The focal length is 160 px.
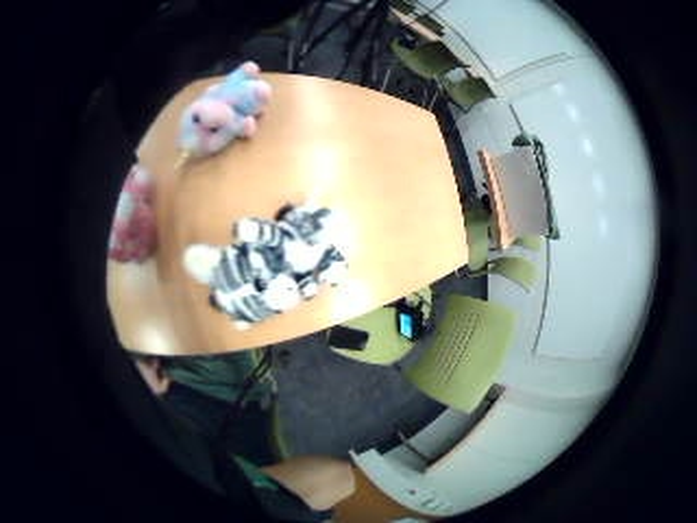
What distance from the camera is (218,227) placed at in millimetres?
168
